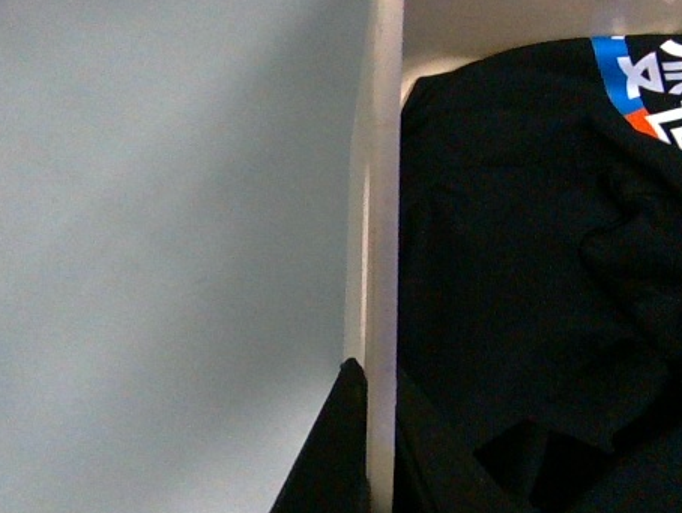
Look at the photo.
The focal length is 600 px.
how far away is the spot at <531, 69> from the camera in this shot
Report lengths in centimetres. Around 26.1 cm.
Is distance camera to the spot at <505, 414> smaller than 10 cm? No.
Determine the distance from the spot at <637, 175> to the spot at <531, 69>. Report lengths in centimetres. Around 6.2 cm.
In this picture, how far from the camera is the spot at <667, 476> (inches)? Around 8.9 in.
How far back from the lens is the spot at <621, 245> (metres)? Around 0.244 m.
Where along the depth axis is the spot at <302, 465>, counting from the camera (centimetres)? Around 7.1 cm.
